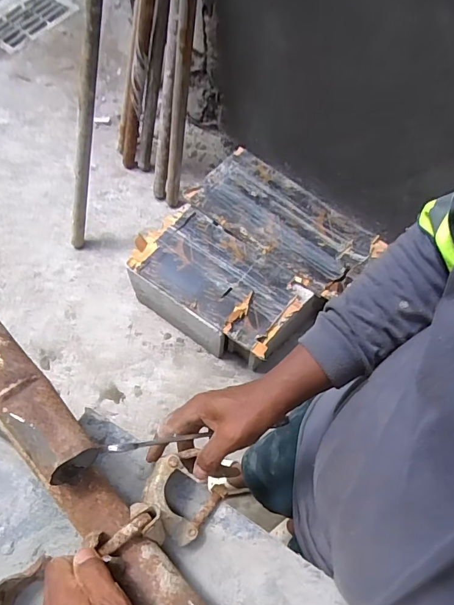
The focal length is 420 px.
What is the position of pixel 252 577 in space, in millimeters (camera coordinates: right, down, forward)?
(27, 281, 369)

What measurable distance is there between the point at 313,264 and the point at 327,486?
113.9 cm

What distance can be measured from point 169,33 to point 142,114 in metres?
0.308

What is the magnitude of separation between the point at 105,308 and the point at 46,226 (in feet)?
1.505

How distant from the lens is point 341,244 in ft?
4.891

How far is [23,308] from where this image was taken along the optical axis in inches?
62.76

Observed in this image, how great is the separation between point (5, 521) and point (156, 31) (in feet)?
5.493

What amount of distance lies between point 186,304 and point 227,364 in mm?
263

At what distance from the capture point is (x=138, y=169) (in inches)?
77.73

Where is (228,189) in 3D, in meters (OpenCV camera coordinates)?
(0.011, -0.349, 1.613)

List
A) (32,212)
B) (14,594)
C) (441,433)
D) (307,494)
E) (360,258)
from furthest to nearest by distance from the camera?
(32,212) > (360,258) > (307,494) > (14,594) > (441,433)

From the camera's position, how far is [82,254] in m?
1.720

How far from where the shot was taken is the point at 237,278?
1404mm

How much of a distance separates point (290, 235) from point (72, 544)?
1.260 metres

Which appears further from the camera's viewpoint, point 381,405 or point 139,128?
point 139,128

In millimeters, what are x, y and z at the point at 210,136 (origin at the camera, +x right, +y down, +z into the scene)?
(-61, -641, 2025)

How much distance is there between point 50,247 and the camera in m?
1.752

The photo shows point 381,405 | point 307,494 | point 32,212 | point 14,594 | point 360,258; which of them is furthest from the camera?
point 32,212

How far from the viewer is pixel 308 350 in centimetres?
40.0

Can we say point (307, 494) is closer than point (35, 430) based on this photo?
No

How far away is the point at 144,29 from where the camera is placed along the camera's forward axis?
5.480 ft

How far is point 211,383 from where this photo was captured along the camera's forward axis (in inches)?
56.23
